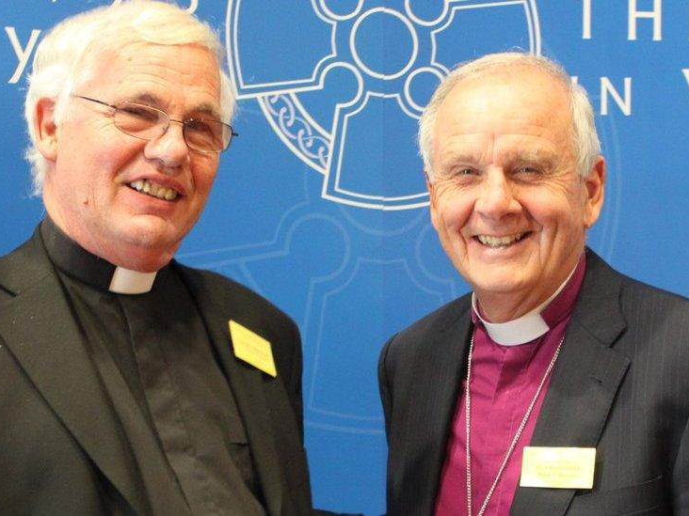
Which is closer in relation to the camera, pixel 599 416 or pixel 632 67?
pixel 599 416

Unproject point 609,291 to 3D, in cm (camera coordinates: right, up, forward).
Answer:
(69, -9, 284)

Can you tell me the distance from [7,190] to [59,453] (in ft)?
4.37

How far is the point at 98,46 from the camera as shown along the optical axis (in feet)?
8.27

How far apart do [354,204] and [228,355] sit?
1293 millimetres

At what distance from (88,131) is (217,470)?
2.79ft

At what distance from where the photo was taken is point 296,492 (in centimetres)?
280

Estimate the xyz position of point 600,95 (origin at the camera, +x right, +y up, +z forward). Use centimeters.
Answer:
(86, 55, 366)

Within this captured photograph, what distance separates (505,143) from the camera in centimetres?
271

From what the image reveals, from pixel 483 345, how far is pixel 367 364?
3.34 feet

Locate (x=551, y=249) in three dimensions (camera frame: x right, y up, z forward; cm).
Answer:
(53, 2, 277)

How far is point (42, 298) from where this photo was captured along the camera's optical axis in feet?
8.12

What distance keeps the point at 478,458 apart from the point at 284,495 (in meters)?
0.53

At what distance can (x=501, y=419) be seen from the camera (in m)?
2.86

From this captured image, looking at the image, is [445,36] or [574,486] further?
[445,36]

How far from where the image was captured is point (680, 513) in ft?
8.32

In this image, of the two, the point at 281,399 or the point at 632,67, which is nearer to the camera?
the point at 281,399

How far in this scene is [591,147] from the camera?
9.23ft

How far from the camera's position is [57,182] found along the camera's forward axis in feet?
8.43

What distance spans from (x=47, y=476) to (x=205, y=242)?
1.59m

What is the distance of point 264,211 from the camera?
385cm
